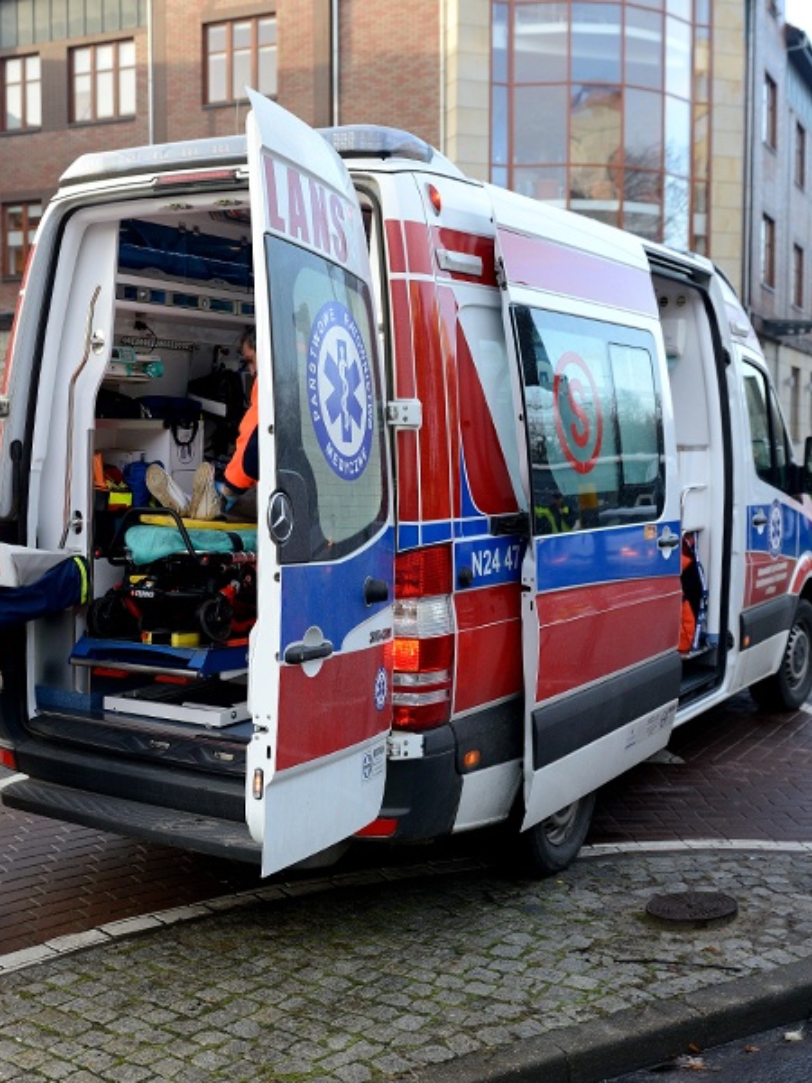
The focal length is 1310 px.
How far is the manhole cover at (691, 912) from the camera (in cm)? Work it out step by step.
Edges: (644, 911), (739, 907)
True span ≈ 34.5 cm
Apparent span = √((739 - 644)² + (911 - 907)²) = 95 px
Depth = focal length · true span / apparent span = 1310 · 34.5 / 95 = 475.7 cm
